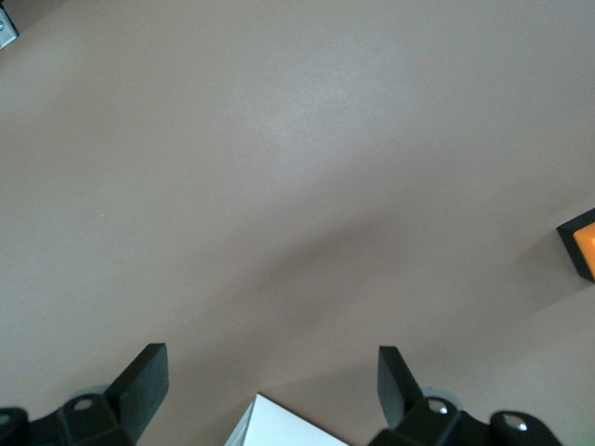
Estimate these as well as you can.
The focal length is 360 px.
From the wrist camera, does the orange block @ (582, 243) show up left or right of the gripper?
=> right
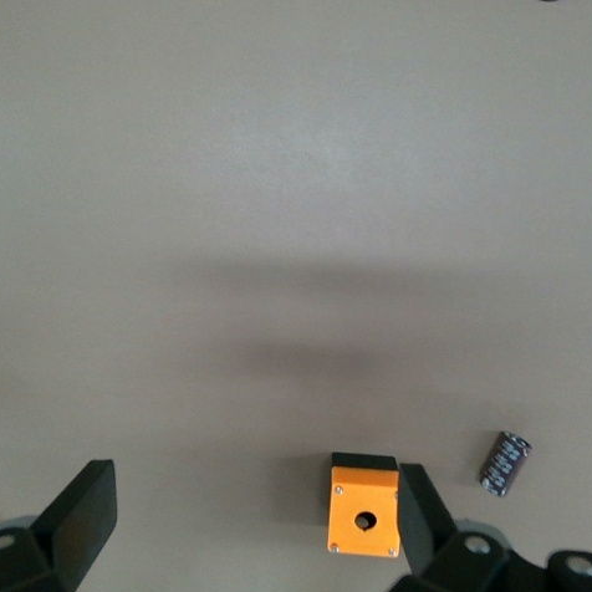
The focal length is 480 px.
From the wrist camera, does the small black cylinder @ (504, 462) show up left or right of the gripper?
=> right
